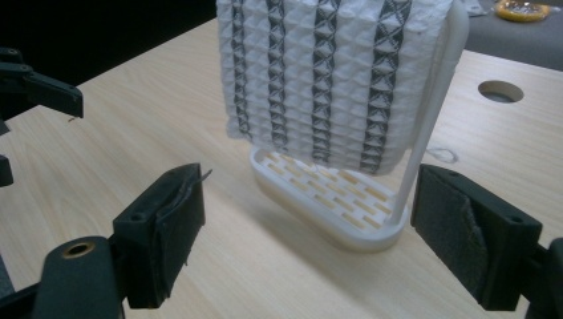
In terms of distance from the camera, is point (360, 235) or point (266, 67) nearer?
point (266, 67)

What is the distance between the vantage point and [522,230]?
0.063 meters

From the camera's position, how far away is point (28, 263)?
0.271 meters

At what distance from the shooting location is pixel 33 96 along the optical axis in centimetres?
22.3

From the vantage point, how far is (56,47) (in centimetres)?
81.1

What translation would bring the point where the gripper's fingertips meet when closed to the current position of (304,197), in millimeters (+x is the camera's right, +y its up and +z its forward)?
(12, -27, 145)

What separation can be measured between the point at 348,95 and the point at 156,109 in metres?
0.339

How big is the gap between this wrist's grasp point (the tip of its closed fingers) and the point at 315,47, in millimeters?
82

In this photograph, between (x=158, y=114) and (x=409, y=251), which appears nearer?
(x=409, y=251)

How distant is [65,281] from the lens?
52mm

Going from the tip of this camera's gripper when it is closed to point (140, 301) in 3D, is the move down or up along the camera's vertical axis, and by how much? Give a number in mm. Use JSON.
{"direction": "down", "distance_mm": 27}

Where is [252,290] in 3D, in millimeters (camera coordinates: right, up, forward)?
(-23, -106, 232)

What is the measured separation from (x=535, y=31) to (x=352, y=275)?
2.087m

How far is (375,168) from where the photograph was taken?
0.198 metres

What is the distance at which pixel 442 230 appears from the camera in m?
0.084

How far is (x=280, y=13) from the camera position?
0.161m

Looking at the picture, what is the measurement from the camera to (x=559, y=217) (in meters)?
0.245

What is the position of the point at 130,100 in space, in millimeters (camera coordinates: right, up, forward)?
(-231, 91, 442)

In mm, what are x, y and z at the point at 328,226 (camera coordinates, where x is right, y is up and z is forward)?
(41, -57, 246)

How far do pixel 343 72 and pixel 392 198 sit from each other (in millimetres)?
149

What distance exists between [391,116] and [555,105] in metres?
0.317

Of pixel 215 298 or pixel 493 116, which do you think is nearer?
pixel 215 298

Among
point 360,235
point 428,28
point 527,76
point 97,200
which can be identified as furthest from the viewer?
point 527,76

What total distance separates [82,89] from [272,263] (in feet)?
1.477

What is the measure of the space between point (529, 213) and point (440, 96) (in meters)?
0.189

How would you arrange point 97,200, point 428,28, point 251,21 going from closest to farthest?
point 428,28
point 251,21
point 97,200

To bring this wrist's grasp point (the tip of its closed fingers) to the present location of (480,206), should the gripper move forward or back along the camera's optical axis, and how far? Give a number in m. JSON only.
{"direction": "back", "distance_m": 0.041}
